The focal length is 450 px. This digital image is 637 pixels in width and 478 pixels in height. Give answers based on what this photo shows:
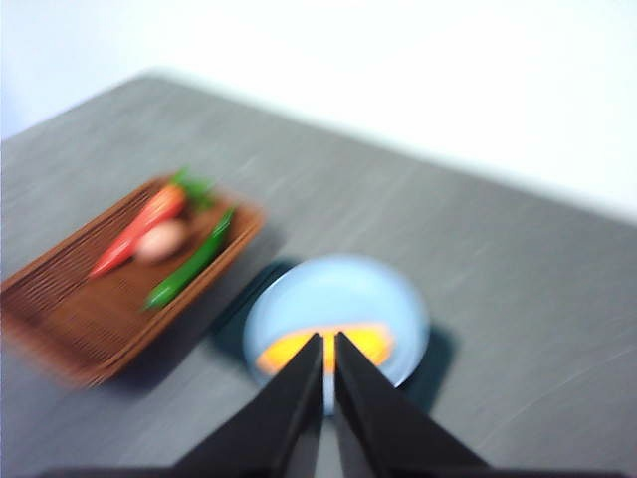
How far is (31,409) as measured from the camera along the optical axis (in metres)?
0.455

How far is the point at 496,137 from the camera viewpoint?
2.405ft

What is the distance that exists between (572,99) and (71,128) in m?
0.853

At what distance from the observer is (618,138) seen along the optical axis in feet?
2.117

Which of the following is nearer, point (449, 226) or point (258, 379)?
point (258, 379)

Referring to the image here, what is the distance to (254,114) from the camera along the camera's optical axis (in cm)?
90.9

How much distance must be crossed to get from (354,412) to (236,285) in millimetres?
518

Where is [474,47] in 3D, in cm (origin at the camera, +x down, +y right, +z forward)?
(-28.0, 21.7, 66.3)

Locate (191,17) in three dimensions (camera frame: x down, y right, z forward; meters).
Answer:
(-0.427, -0.261, 0.874)

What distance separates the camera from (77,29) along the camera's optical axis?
99.9cm

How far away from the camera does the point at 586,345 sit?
53.8 cm

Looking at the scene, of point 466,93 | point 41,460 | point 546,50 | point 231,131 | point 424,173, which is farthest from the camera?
point 231,131

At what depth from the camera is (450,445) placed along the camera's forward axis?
0.070 metres

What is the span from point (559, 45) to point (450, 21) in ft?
0.504

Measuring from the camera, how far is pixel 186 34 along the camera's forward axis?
2.960 ft

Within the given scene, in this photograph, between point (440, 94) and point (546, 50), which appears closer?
point (546, 50)

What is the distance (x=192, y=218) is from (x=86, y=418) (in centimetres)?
29.0
